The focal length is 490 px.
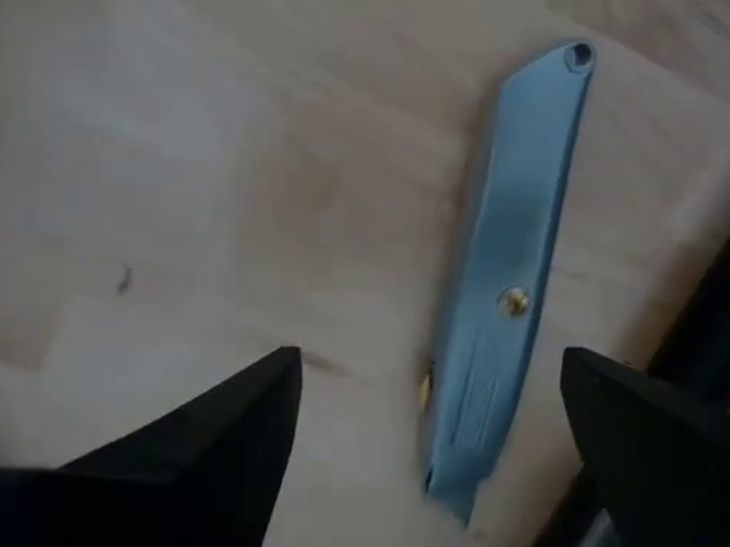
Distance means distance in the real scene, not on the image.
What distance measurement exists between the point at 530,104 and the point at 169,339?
0.13m

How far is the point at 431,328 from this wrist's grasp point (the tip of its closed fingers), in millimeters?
51

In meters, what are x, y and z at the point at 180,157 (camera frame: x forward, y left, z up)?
(0.147, 0.054, 0.034)

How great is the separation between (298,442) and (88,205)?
0.10 meters

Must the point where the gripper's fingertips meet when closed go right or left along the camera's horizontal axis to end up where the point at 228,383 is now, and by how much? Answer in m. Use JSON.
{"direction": "left", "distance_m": 0.038}

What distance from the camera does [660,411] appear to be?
7.1 cm

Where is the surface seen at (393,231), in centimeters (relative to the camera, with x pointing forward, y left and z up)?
(15.2, -0.9, 1.3)

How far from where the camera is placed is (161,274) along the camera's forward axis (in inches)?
6.15

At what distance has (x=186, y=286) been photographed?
0.16 meters

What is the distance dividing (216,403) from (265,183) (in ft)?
0.29

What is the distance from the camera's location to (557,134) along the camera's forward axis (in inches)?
4.98

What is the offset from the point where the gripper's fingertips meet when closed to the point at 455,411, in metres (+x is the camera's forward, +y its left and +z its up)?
(0.041, -0.012, -0.023)

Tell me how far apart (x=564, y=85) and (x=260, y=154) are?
86 mm

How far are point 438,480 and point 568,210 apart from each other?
95 millimetres

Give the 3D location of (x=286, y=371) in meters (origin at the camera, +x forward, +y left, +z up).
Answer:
(0.091, 0.014, -0.018)

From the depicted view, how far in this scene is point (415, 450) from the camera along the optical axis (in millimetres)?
171

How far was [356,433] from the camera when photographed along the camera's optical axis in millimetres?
170

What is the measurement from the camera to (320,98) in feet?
0.47

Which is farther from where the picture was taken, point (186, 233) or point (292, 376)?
point (186, 233)

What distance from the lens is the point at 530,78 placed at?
124 mm

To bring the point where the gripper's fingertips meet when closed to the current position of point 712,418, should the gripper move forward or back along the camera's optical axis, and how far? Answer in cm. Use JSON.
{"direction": "back", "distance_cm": 4.0}

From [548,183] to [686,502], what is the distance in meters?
0.09

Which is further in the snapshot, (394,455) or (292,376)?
(394,455)

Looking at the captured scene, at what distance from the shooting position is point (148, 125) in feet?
0.47

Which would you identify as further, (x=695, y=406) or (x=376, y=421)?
(x=376, y=421)
